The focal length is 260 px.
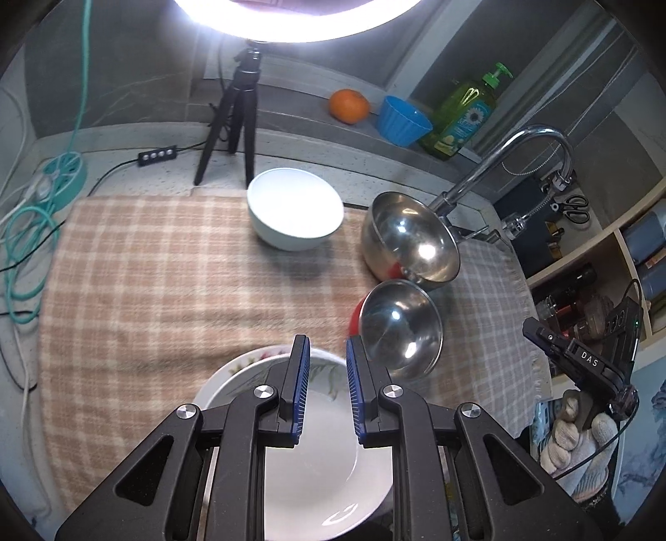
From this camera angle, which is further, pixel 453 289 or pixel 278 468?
pixel 453 289

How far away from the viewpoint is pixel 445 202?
394 mm

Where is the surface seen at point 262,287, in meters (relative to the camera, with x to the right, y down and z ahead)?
(-0.072, 0.013, 0.272)

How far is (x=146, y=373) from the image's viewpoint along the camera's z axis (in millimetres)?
185

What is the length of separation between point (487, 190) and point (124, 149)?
0.873 meters

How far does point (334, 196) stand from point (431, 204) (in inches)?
8.64

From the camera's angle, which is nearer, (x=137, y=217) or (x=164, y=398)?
(x=164, y=398)

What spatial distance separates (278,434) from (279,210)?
0.228 m

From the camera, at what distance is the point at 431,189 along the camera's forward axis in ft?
1.854

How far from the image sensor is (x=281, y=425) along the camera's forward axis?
68 millimetres

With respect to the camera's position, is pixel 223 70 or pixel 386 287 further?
pixel 223 70

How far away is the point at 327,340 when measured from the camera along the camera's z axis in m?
0.274

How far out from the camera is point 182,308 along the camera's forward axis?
22.6 centimetres

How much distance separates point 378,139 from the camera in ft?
1.424

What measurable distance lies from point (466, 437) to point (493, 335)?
1.494ft

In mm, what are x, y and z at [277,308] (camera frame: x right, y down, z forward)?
(-54, 35, 266)

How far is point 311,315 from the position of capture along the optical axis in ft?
0.915
